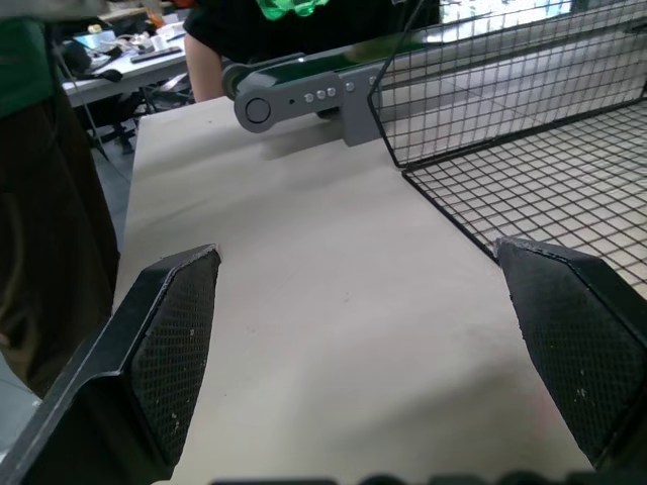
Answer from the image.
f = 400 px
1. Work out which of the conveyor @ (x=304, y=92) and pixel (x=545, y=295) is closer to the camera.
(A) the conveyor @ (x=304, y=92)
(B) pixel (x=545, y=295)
(B)
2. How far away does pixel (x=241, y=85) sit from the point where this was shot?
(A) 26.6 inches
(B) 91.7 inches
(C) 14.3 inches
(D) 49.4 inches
(C)
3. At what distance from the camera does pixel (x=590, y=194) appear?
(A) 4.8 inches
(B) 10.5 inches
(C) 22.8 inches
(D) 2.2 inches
(B)
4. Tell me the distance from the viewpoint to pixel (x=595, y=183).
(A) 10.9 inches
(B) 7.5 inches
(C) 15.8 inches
(A)
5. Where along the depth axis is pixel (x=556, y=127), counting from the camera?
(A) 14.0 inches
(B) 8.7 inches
(A)
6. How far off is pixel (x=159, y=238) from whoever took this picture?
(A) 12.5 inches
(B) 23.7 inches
(A)
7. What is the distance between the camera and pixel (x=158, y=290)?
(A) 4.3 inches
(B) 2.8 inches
(B)
